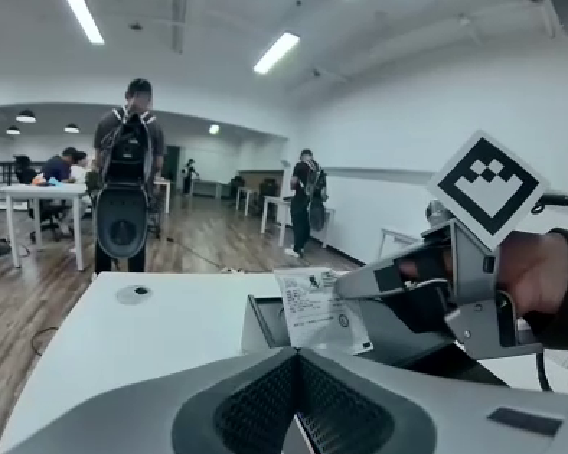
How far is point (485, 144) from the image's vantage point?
0.376 ft

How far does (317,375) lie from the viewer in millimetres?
81

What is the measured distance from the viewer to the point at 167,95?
3.51 metres

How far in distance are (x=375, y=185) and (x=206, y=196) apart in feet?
13.61

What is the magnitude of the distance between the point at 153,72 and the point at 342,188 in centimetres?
396.5

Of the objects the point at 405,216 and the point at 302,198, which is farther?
the point at 302,198

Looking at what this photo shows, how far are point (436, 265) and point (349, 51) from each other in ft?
12.32

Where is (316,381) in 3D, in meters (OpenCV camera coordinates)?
(0.014, 0.067, 0.082)

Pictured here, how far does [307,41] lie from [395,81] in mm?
1417

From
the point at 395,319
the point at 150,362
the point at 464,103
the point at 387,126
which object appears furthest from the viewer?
the point at 387,126

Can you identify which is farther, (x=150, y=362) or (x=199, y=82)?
(x=199, y=82)

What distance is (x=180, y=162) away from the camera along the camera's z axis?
198.33 inches

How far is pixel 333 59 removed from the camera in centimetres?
298.4

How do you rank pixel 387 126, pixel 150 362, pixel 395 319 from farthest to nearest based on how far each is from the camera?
pixel 387 126, pixel 395 319, pixel 150 362

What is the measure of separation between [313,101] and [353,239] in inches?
116.11

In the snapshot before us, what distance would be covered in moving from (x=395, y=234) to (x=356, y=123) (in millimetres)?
2028

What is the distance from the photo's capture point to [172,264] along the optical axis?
7.236ft

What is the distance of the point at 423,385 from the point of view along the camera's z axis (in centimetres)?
5.7

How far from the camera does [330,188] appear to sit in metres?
3.70

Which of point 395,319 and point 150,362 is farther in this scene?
point 395,319

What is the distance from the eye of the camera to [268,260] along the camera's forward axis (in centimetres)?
281.6

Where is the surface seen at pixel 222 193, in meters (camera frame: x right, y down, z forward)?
(-1.574, -0.862, 5.516)

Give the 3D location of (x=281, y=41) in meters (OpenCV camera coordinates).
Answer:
(-0.049, -2.398, 2.362)
